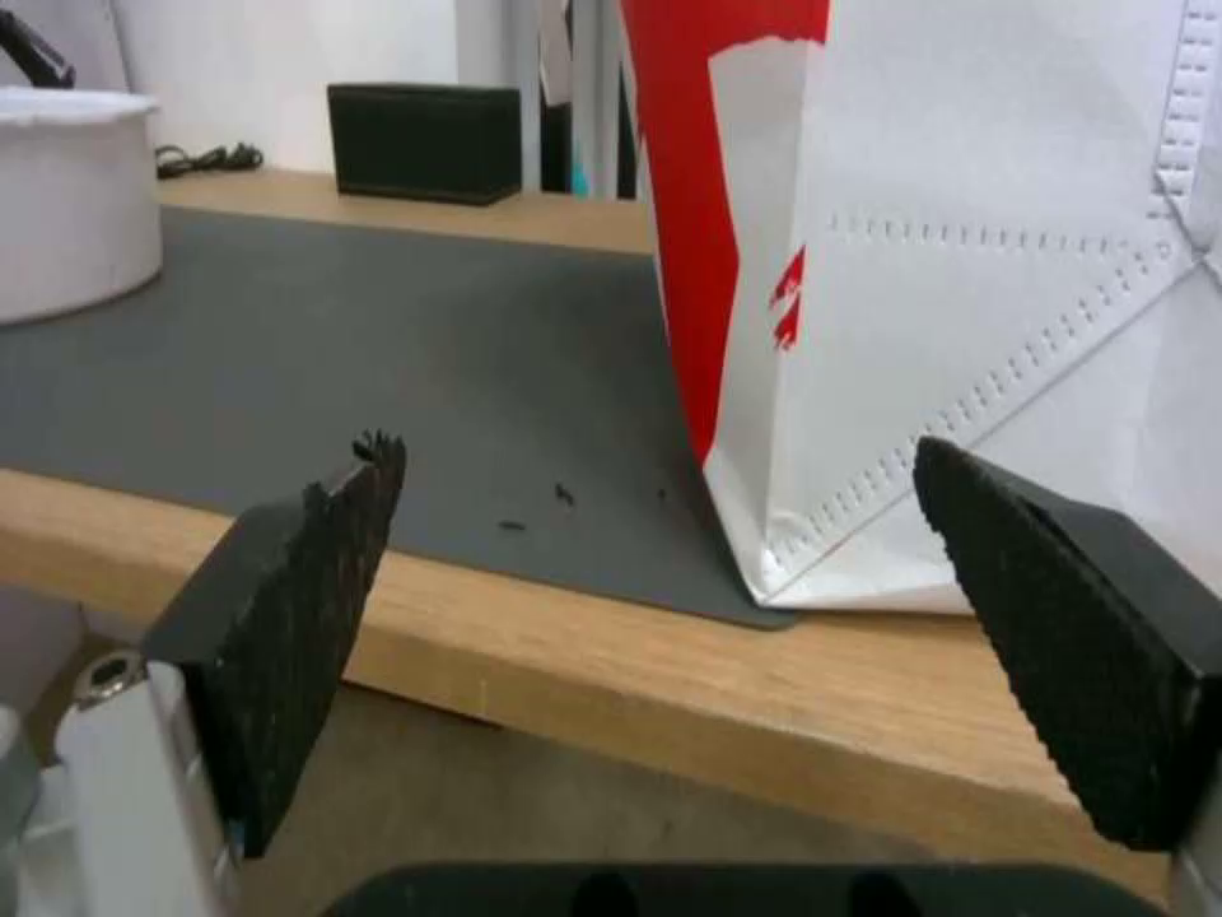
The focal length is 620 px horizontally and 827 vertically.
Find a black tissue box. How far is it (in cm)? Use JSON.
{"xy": [409, 142], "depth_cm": 72.5}
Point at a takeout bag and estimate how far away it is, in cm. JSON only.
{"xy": [936, 212], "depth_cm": 18.3}
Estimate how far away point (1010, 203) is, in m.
0.180
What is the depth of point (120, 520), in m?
0.262
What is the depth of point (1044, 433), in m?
0.200
